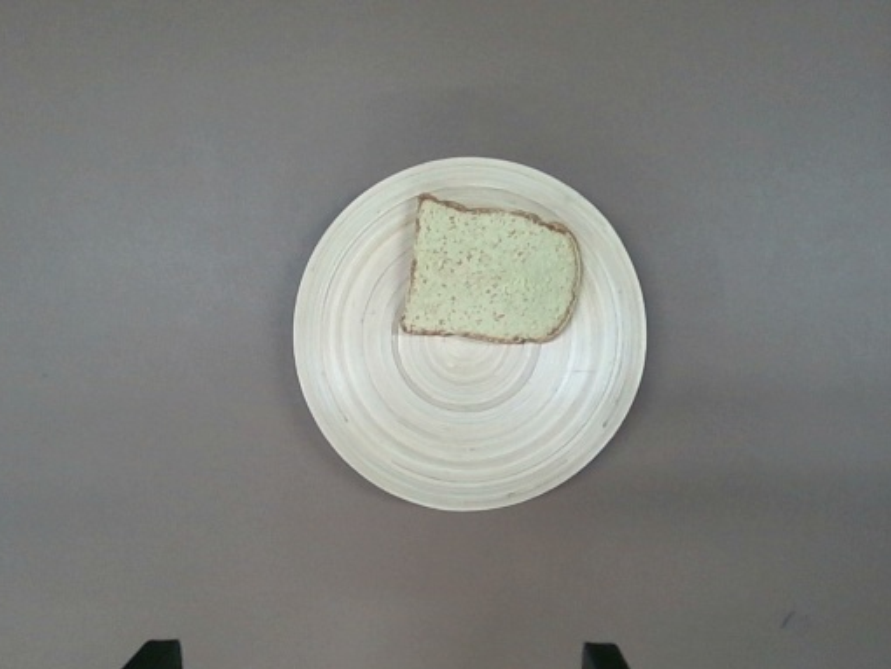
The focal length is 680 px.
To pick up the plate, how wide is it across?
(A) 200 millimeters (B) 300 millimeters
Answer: (B)
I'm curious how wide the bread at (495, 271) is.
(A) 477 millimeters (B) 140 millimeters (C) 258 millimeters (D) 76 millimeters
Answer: (B)
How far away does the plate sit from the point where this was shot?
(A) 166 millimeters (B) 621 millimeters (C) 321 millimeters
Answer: (B)
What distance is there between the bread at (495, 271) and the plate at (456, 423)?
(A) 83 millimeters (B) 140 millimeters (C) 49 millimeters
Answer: (B)
